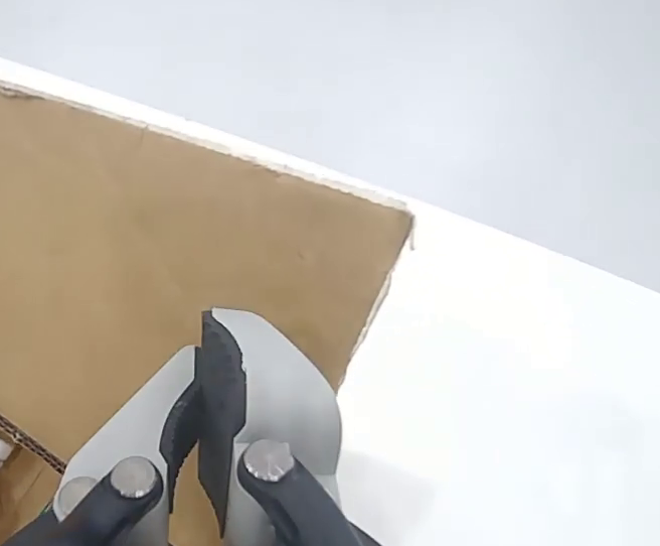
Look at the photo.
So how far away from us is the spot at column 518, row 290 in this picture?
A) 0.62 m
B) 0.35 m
B
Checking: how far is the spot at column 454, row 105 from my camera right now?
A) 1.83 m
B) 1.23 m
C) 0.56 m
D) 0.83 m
B
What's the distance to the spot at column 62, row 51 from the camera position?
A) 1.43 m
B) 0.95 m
A
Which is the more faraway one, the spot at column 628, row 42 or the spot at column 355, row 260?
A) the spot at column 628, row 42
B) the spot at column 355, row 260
A
